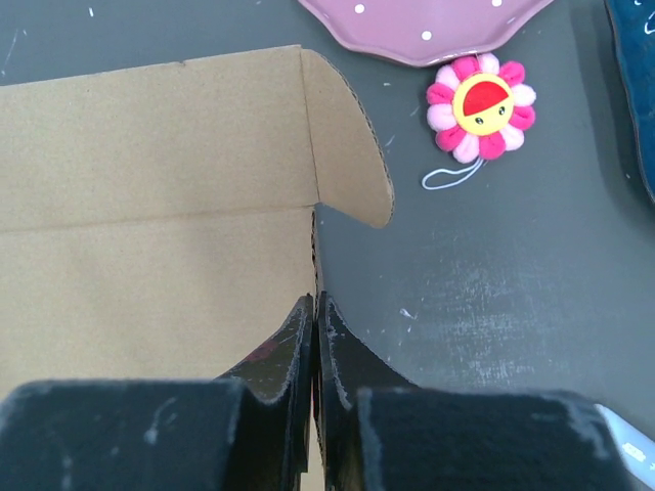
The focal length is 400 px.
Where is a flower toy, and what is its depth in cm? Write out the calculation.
Position in the image: (481, 112)
Edge pixels: (477, 169), (483, 54)
Size in the image = √((483 - 477)² + (169 - 54)²) = 115 px
Real size ≈ 7.4 cm
Distance = focal length × real size / size in the image = 400 × 7.4 / 115 = 25.7 cm
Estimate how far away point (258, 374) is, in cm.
7.9
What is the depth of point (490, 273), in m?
0.27
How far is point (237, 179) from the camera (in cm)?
16.5
